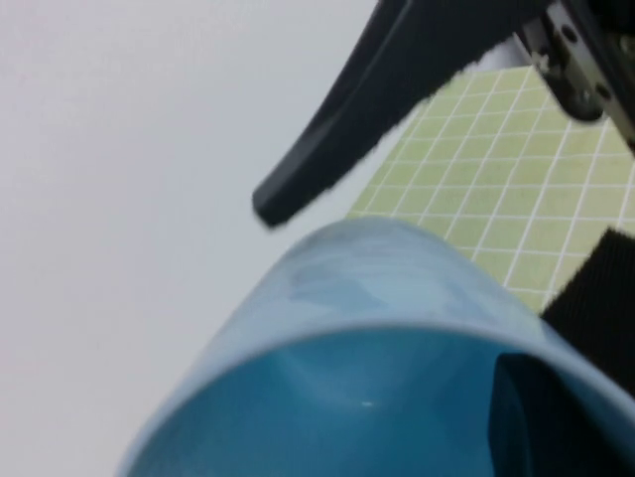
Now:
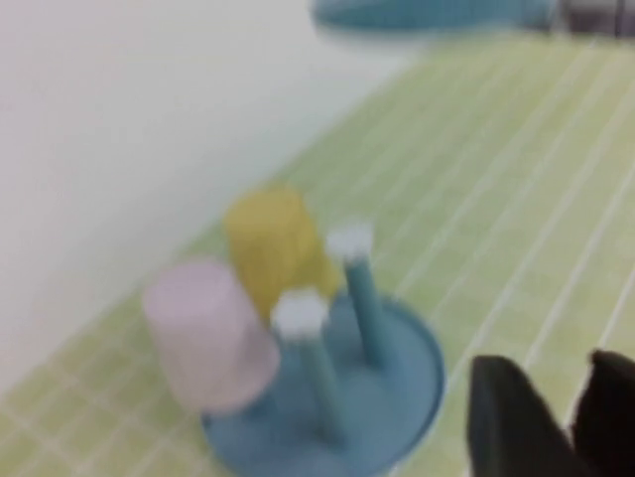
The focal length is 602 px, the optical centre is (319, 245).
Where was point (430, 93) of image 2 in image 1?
[415, 167]
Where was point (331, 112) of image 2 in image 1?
[322, 212]
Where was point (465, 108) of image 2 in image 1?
[453, 176]
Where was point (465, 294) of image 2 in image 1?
hidden
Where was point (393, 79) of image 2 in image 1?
[376, 159]
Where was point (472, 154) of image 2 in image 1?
[471, 225]
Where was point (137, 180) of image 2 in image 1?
[142, 346]
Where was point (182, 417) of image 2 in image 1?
out of view
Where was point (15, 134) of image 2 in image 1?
[9, 347]
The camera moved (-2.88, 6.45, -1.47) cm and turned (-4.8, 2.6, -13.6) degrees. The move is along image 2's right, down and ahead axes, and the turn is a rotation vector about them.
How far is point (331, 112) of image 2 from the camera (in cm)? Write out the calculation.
In image 1: (322, 212)
Lens distortion: small
With the camera's turn undone = (322, 212) rotated by (4.8, -2.6, 13.6) degrees = (309, 160)
Parallax in y = 160 − 112 = 48 px
Pixels from centre = 160 − 245 = -85 px
Depth = (focal length × move down − pixels from centre × move ahead) / parallax = (602 × 6.45 − (-85) × (-1.47)) / 48 = (3882.9 − 124.95) / 48 = 3757.95 / 48 = 78.3 cm
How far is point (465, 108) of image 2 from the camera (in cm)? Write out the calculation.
In image 1: (453, 176)
Lens distortion: small
With the camera's turn undone = (453, 176) rotated by (4.8, -2.6, 13.6) degrees = (445, 156)
Parallax in y = 156 − 108 = 48 px
Pixels from centre = 156 − 245 = -89 px
Depth = (focal length × move down − pixels from centre × move ahead) / parallax = (602 × 6.45 − (-89) × (-1.47)) / 48 = (3882.9 − 130.83) / 48 = 3752.07 / 48 = 78.2 cm
